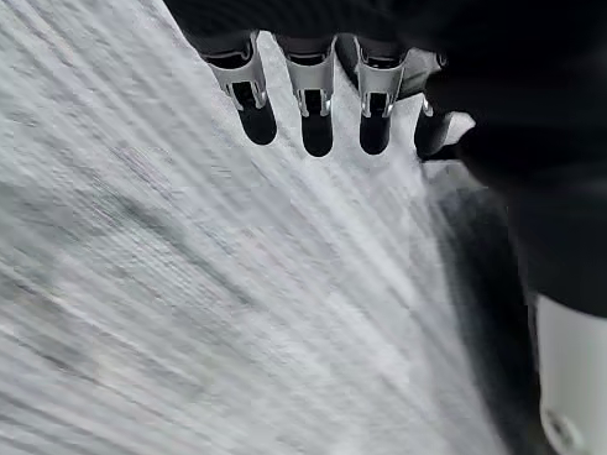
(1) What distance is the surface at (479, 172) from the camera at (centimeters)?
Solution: Around 6.2 cm.
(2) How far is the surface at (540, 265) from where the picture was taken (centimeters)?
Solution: Around 6.1 cm.
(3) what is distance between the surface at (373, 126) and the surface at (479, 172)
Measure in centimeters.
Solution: Around 12.7 cm.
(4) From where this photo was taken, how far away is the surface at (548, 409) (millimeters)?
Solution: Around 71 mm.
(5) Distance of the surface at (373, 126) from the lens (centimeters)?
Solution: Around 18.3 cm.
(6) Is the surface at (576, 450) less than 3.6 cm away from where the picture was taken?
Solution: Nope.
